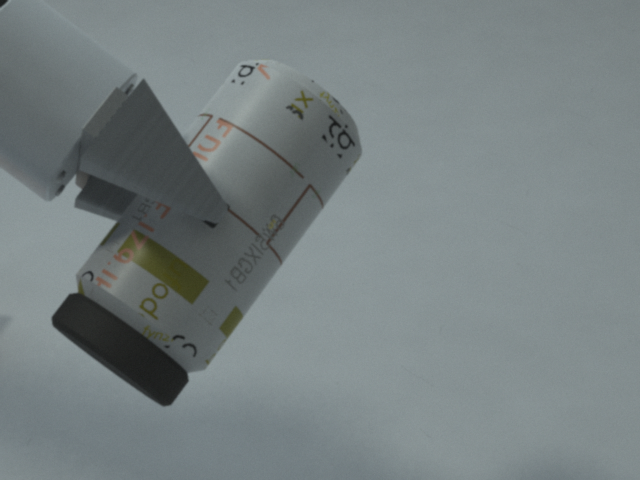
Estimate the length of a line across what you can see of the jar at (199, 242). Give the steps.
Physical size ≈ 13.1 cm
Edges: (106, 367), (318, 85)
Size in pixels = √((318 − 106)² + (367 − 85)²) = 353 px
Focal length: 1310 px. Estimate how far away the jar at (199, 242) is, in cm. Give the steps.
Distance = focal length × physical size ÷ size in pixels = 1310 × 13.1 ÷ 353 = 48.6 cm
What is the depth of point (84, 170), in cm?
45.8
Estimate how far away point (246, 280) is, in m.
0.484
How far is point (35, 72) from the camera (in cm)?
46.0
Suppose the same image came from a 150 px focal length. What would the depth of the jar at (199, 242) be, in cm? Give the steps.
Distance = focal length × physical size ÷ size in pixels = 150 × 13.1 ÷ 353 = 5.6 cm
